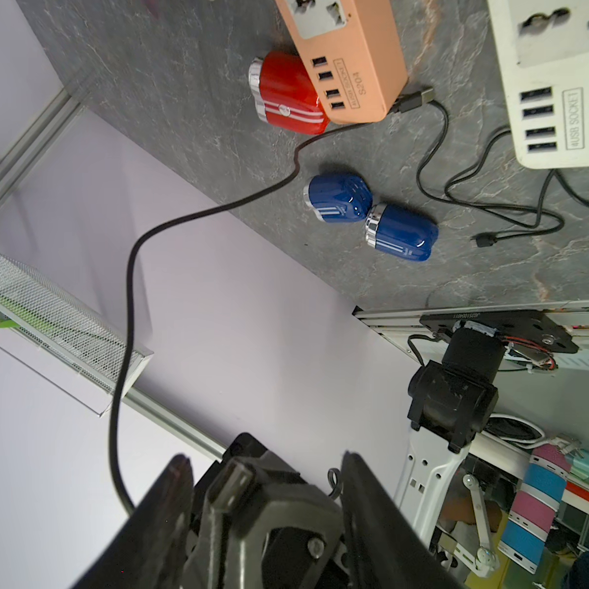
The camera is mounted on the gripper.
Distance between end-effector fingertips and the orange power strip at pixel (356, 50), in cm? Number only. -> 21
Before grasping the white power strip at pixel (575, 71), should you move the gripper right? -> yes
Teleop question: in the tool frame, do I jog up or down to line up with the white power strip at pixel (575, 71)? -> up
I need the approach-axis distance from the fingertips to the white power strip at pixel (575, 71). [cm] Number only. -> 11
